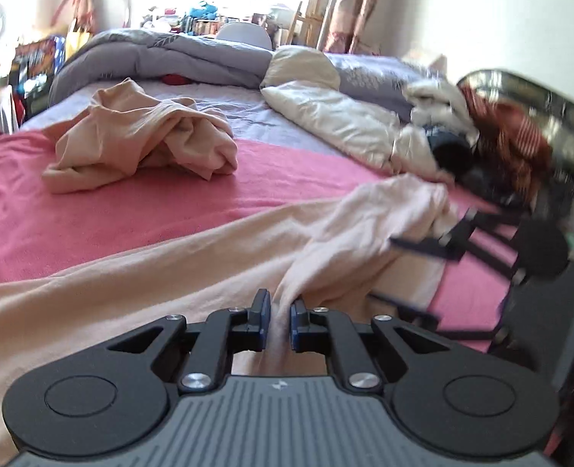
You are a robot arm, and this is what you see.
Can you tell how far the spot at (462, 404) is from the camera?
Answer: The distance from the camera to the spot at (462, 404) is 1.8 in.
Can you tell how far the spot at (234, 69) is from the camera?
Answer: The distance from the camera to the spot at (234, 69) is 32.7 in.
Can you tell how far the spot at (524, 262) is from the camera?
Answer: The distance from the camera to the spot at (524, 262) is 5.3 in.
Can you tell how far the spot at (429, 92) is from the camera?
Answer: The distance from the camera to the spot at (429, 92) is 27.2 in.
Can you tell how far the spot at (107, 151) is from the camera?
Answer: The distance from the camera to the spot at (107, 151) is 9.9 in.
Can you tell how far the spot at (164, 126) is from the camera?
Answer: The distance from the camera to the spot at (164, 126) is 10.1 in.
